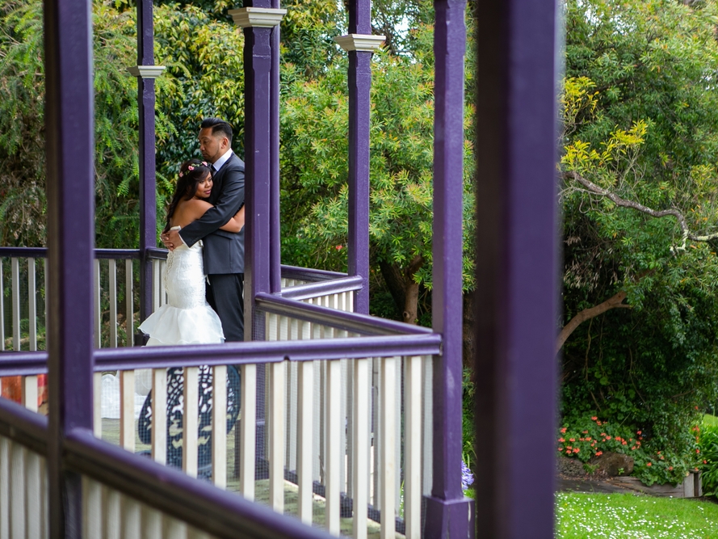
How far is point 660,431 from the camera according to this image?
15.5 metres

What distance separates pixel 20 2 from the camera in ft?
43.7

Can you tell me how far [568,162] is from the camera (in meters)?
13.3

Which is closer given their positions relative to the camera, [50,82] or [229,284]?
[50,82]

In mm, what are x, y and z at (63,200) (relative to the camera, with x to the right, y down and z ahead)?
(-747, -176, 2437)

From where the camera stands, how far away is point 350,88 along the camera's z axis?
6476 millimetres

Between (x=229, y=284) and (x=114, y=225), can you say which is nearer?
(x=229, y=284)

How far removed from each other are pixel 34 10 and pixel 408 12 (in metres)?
5.96

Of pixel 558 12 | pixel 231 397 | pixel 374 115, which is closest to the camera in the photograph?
pixel 558 12

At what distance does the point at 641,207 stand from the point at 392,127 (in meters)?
3.65

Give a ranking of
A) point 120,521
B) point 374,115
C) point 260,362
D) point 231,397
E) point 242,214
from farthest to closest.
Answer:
point 374,115
point 242,214
point 231,397
point 260,362
point 120,521

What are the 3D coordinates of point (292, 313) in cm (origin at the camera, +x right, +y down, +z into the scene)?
(-34, 23, 492)

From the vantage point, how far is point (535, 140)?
4.53ft

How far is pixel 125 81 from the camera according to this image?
41.7ft

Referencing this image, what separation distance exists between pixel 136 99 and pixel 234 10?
8281 mm

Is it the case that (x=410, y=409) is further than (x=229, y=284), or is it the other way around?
(x=229, y=284)

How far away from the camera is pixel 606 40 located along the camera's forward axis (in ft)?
47.1

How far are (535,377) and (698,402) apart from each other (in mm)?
15569

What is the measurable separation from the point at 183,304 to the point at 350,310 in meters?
1.06

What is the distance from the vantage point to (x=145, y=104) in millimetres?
8181

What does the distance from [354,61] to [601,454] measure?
10458 mm

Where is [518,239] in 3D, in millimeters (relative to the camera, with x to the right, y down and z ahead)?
(228, -43, 1374)

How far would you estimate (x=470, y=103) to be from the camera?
1507 centimetres
